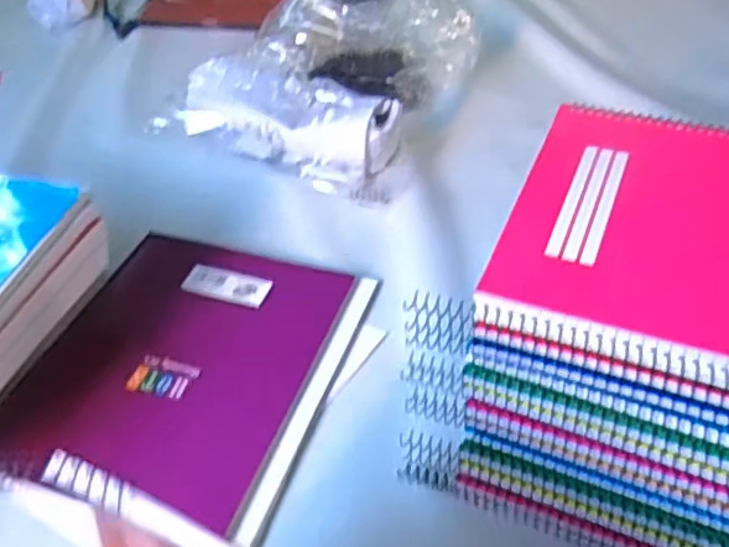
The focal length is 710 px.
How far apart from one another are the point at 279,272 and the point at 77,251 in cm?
16.3

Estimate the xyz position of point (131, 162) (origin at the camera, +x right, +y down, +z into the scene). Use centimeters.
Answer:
(-23.8, -11.3, 72.4)

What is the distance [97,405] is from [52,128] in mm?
413

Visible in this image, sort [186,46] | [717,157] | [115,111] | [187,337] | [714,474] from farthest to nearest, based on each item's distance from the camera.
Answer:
1. [186,46]
2. [115,111]
3. [187,337]
4. [717,157]
5. [714,474]

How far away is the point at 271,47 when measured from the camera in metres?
0.69

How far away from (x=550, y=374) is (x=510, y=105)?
1.468 ft

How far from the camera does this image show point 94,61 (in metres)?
0.90

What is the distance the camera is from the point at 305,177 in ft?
2.23

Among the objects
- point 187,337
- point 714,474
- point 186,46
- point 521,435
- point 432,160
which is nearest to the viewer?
point 714,474

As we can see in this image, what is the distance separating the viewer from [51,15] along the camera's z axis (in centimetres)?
93.7

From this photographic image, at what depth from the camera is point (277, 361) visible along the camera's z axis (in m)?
0.53

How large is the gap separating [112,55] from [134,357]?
1.772 ft

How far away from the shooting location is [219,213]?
2.169ft

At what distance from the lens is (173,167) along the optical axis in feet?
2.35

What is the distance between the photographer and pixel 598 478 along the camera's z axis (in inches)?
15.30

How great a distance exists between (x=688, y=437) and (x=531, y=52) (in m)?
0.65

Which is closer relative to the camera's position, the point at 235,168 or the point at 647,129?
the point at 647,129

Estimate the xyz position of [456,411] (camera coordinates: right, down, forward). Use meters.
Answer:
(0.053, 0.081, 0.412)

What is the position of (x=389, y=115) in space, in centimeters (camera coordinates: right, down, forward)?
(2.3, -14.9, 67.0)

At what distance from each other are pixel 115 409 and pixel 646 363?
1.143ft

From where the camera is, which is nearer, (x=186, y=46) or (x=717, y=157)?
(x=717, y=157)

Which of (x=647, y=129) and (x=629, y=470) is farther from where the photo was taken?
(x=647, y=129)

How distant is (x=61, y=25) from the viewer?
3.125 feet
